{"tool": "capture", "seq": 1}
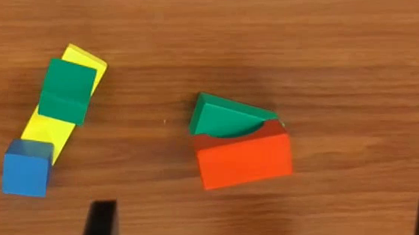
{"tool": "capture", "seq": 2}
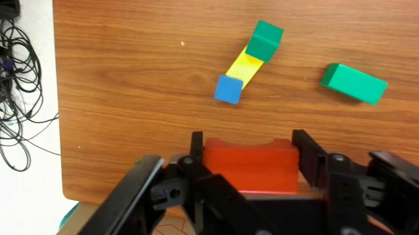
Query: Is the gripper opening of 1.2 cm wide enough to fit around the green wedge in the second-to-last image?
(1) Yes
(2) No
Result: 2
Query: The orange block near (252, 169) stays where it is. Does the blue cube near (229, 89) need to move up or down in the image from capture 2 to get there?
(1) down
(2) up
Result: 1
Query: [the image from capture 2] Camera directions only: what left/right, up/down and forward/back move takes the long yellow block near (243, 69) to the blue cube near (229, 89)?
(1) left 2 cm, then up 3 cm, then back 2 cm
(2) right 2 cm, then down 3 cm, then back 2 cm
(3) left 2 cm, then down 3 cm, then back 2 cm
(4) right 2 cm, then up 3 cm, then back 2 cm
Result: 3
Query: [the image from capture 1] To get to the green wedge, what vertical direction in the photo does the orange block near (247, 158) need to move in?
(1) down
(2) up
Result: 2
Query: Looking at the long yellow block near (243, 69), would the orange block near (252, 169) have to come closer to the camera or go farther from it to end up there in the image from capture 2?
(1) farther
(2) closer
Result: 1
